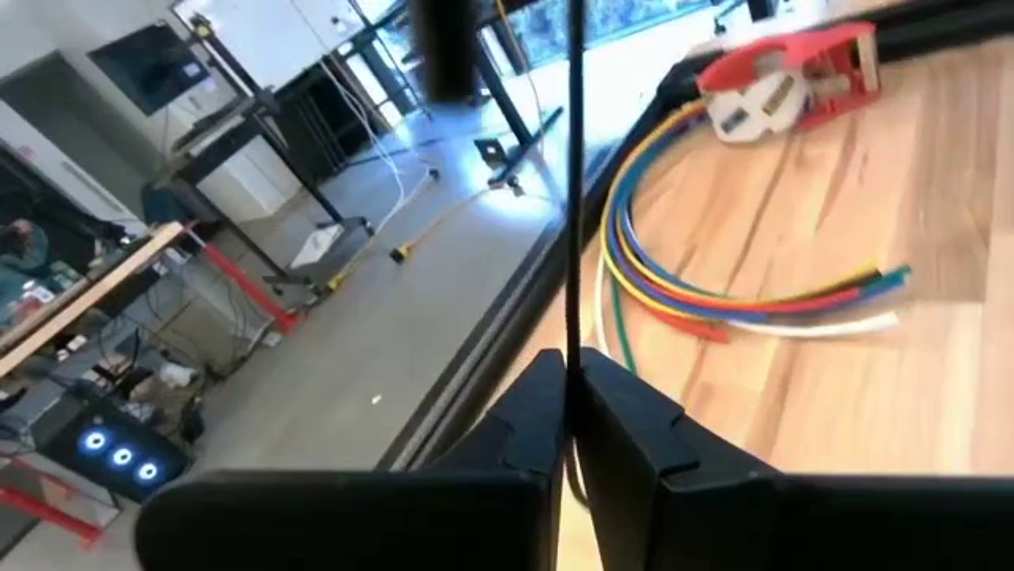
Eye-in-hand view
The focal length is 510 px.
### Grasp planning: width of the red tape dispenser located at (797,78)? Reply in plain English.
Edge to edge, the red tape dispenser located at (797,78) spans 0.082 m.

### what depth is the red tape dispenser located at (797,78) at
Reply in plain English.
Along the camera's viewing axis, the red tape dispenser located at (797,78) is 0.419 m out.

